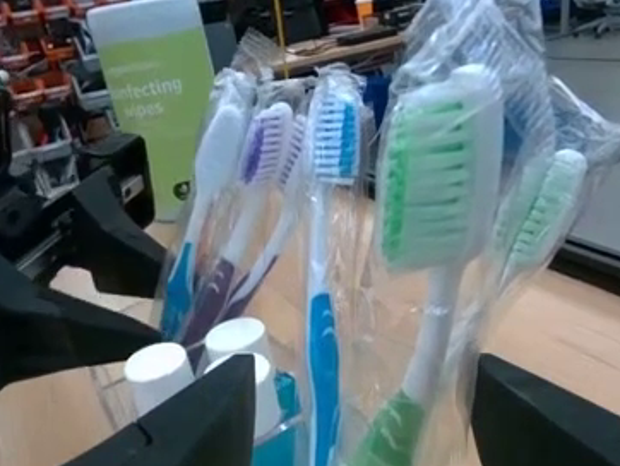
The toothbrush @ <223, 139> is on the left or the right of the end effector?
left
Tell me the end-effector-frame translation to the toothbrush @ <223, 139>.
left by 4.0 cm, up by 3.4 cm and forward by 10.0 cm
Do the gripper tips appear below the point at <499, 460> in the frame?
no
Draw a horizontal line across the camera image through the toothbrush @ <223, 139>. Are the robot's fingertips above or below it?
below
